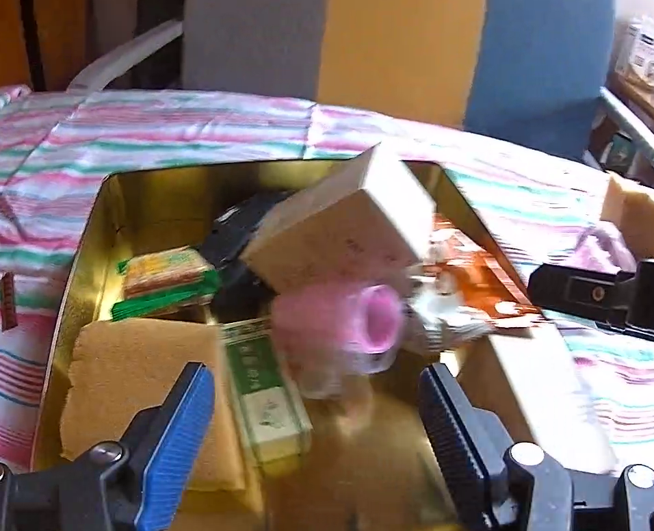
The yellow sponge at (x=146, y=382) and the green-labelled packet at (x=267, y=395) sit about 5.7 cm from each other.
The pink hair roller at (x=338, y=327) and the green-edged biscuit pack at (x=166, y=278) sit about 9.0 cm from each other.
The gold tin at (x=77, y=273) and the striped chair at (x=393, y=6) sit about 93.3 cm from each other.
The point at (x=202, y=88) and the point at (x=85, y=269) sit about 93.1 cm from each other.
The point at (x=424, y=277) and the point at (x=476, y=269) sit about 3.8 cm from each other.
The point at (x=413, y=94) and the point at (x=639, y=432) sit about 90.9 cm from each other.
